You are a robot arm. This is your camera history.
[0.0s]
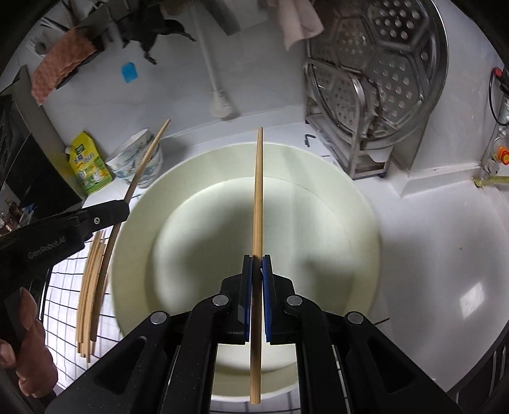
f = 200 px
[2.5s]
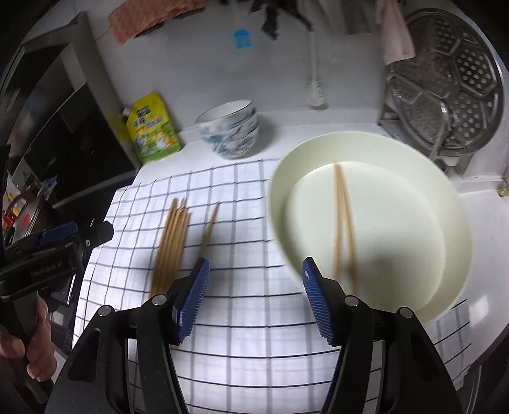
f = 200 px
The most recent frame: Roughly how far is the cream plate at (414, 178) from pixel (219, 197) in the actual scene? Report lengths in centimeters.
34.7cm
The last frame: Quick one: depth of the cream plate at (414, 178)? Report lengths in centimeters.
24.8cm
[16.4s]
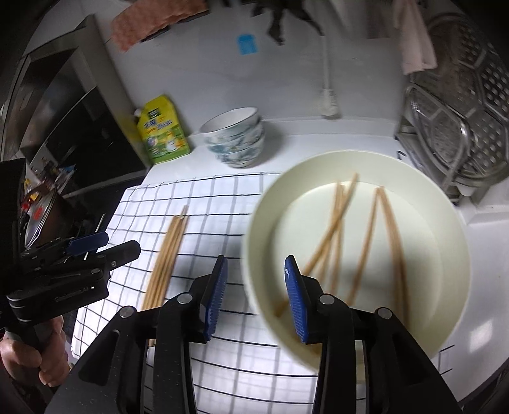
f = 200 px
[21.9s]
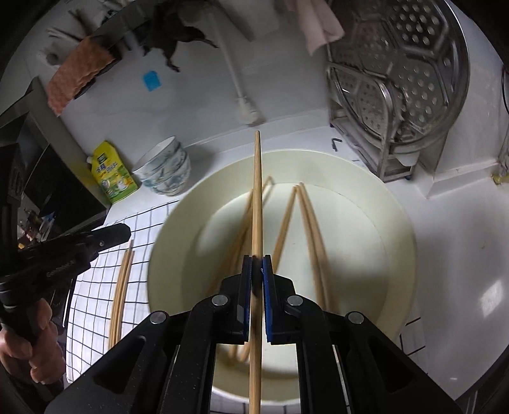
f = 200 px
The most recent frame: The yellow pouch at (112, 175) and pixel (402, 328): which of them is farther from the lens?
the yellow pouch at (112, 175)
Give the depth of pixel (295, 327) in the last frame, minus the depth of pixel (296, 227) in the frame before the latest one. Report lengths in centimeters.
-19.5cm
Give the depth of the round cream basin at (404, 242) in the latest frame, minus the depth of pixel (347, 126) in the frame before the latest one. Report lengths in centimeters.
-24.0cm
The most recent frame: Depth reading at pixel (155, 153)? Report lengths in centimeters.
39.1cm
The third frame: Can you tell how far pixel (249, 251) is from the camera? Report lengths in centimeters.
20.1cm
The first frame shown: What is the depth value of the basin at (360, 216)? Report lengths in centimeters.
18.0cm
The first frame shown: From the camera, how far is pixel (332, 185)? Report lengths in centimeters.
21.8cm
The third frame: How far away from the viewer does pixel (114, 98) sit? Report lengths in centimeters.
32.1cm
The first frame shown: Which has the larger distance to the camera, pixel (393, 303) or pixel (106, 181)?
pixel (106, 181)
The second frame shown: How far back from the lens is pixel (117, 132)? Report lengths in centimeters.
36.3cm
